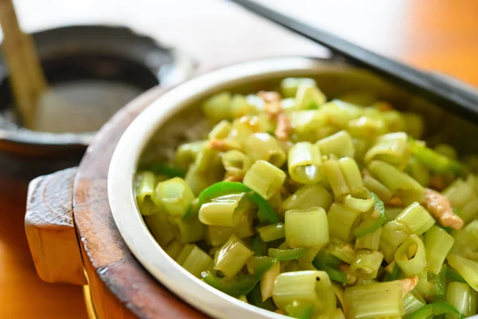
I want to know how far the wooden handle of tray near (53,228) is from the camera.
The depth is 34.8 centimeters.
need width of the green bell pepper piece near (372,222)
0.7 centimeters wide.
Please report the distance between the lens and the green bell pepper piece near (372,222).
35.4 centimeters.
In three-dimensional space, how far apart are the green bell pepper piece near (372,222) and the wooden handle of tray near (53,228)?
Close to 13.7 centimeters.
